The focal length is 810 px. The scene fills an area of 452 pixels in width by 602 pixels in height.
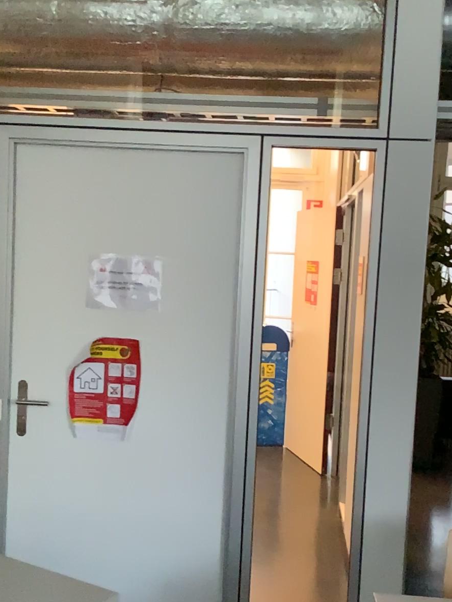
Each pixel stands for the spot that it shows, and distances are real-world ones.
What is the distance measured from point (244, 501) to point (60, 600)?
117cm

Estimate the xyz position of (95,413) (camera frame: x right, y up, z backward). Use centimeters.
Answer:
(-53, -46, -330)

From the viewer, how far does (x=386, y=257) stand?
306cm

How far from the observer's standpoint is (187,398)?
10.8ft

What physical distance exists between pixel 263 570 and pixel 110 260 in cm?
202

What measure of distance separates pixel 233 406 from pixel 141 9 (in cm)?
170

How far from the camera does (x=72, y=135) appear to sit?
321cm

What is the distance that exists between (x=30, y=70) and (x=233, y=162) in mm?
1109

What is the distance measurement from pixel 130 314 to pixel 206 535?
0.96 m

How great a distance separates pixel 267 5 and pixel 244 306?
1.26m

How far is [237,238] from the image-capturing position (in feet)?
10.4

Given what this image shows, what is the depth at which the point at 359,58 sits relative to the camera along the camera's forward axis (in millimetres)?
3462

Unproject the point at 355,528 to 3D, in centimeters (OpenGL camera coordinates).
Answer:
(52, -91, -322)

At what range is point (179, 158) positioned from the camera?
321cm

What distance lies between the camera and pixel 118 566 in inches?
131

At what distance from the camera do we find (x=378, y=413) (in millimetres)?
3122

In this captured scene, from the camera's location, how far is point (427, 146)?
10.2ft

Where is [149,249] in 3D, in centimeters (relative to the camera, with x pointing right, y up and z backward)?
(-31, 20, -325)
